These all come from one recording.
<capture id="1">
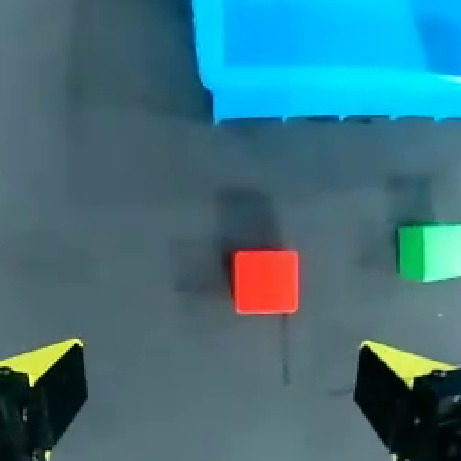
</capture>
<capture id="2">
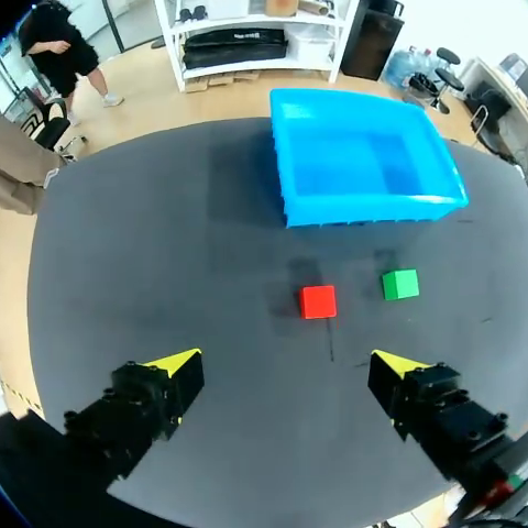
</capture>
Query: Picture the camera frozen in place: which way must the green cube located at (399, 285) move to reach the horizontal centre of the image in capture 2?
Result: left
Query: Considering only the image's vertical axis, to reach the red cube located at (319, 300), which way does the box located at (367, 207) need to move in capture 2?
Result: down
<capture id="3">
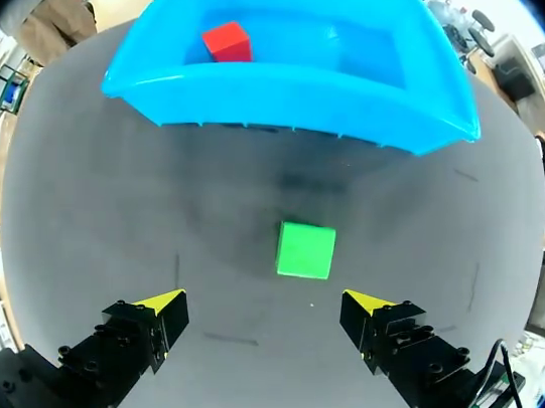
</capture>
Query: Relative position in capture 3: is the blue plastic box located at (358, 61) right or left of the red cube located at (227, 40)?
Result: right
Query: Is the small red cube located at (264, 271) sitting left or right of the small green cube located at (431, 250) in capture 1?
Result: left
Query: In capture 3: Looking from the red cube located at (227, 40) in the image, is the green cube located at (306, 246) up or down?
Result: down
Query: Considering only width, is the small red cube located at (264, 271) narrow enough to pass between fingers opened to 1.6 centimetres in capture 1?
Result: no
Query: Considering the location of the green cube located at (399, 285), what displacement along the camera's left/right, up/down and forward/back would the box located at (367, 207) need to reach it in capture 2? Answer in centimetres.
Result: 4.1 centimetres right; 7.6 centimetres down; 1.5 centimetres forward
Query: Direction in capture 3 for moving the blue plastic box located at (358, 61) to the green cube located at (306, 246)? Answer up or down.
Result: down
